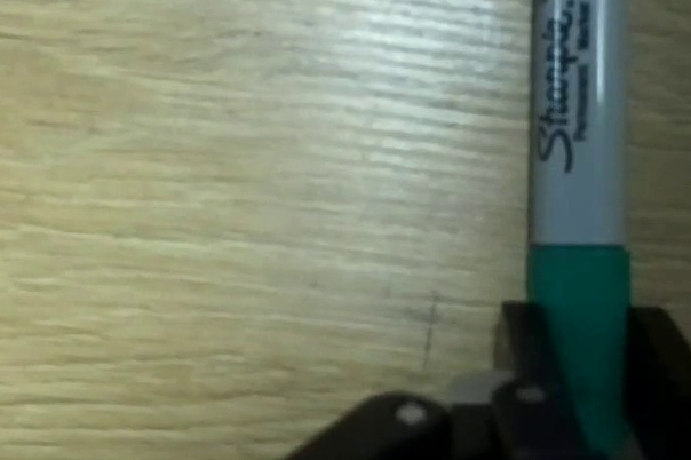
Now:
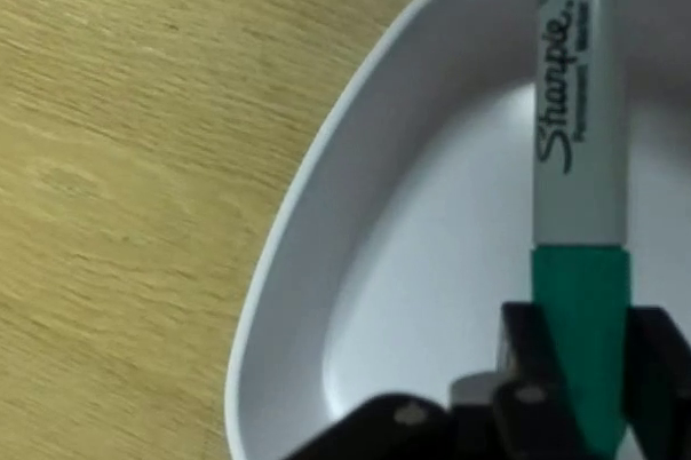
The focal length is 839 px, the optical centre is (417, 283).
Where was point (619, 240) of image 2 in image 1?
moved
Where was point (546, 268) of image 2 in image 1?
moved
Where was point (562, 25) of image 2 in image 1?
moved
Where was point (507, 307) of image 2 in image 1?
on the gripper
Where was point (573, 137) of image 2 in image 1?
moved
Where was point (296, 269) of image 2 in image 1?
out of view
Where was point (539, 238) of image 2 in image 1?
moved
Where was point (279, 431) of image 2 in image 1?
out of view
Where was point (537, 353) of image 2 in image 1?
on the gripper
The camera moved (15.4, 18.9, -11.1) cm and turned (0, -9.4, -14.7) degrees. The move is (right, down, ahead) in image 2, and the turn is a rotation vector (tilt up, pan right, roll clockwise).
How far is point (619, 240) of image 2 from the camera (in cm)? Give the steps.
In image 1: it moved, so can't triangulate
Estimated depth ≈ 16.6 cm
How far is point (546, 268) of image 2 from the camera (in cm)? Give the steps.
In image 1: it moved, so can't triangulate
Estimated depth ≈ 16.6 cm
